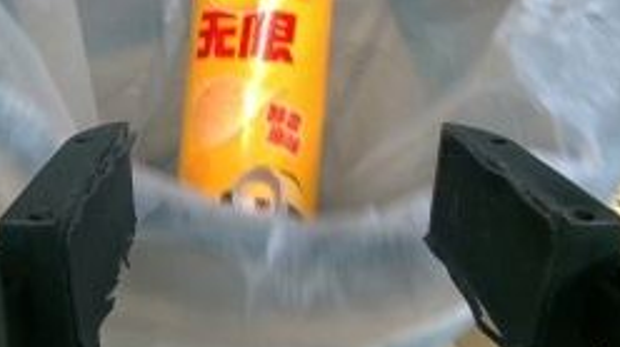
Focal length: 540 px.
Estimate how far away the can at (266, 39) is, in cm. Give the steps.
True size ≈ 6.0 cm
Endpoints: (193, 33), (327, 45)
Size in the image = √((327 − 193)² + (45 − 33)²) = 135 px
Distance = focal length × true size ÷ size in the image = 540 × 6.0 ÷ 135 = 24.0 cm
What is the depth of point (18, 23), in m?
0.200
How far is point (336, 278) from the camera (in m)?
0.141
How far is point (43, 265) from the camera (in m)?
0.070
